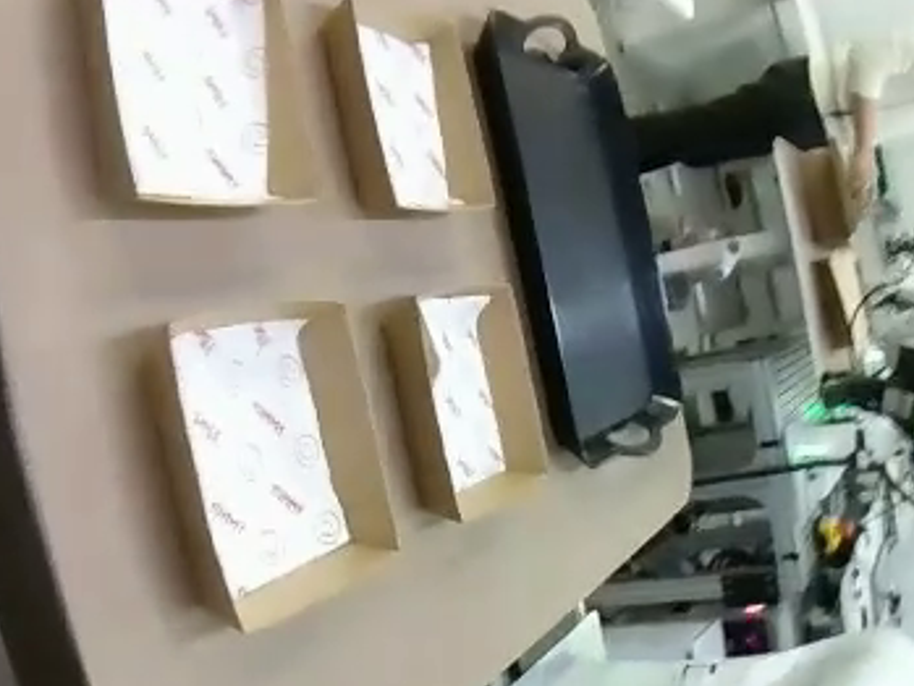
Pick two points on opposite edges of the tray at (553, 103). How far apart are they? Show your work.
Actual size ≈ 42.7 cm
Edges: (535, 18), (627, 454)
Size in pixels = √((627 - 535)² + (454 - 18)²) = 446 px
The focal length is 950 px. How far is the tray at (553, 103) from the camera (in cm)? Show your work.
Distance from the camera = focal length · actual size / size in pixels = 950 · 42.7 / 446 = 91.0 cm
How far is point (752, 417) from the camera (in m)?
2.481
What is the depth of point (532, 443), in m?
0.689
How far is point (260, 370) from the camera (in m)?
0.479
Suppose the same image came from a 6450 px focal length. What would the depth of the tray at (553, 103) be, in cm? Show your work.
Distance from the camera = focal length · actual size / size in pixels = 6450 · 42.7 / 446 = 617.5 cm
